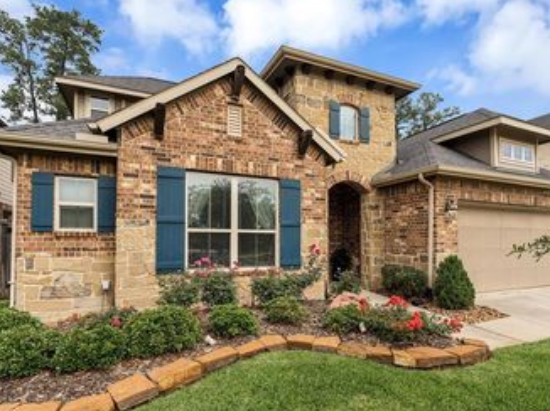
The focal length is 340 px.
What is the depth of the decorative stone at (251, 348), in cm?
414.3
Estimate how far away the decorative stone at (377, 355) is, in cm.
410.7
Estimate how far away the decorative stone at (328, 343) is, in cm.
431.2
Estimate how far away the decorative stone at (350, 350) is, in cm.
421.1
